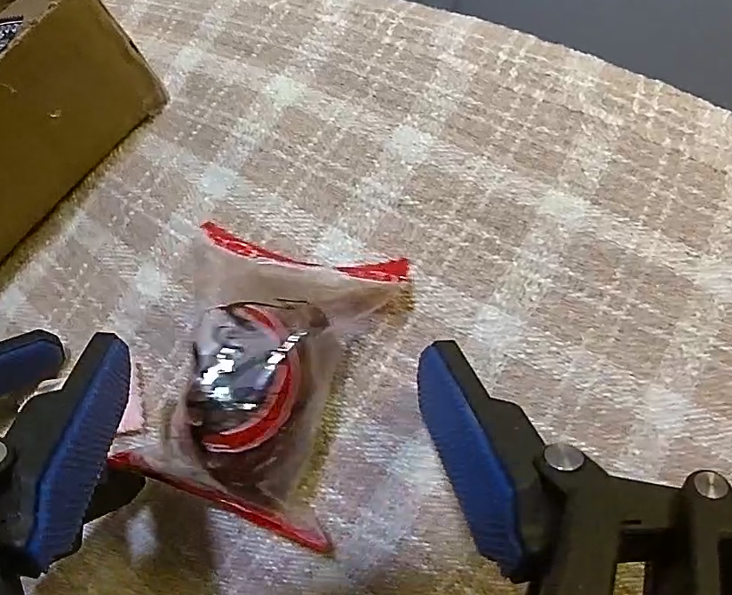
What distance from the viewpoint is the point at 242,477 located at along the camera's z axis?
121 millimetres

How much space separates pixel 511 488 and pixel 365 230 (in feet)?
0.298

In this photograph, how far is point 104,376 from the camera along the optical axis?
98mm

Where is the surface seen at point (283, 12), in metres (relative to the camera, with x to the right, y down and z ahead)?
(-0.028, -0.106, 0.183)

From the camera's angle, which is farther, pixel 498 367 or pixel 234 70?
pixel 234 70

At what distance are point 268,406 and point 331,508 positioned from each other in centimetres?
3.4

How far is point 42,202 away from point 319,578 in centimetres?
15.5

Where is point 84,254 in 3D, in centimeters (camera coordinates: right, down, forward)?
(-9.5, -1.3, 17.0)

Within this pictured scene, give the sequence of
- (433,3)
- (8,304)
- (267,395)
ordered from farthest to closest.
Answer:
(433,3) → (8,304) → (267,395)

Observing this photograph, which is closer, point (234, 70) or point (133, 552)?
point (133, 552)

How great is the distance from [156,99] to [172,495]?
0.137 m

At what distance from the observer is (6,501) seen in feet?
0.215

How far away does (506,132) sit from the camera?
154 mm

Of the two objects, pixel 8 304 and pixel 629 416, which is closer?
pixel 629 416

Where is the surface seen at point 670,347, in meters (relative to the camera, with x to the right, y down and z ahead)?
(0.080, 0.016, 0.127)

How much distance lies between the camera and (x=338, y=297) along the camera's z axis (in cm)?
14.5

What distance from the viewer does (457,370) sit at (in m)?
0.111

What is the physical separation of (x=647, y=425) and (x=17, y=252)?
0.701ft

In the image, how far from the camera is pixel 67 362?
15.8 cm

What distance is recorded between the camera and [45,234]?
17.6 centimetres

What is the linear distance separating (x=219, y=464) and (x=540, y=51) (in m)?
0.154

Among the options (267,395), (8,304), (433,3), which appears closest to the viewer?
(267,395)

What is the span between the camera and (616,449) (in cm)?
12.3
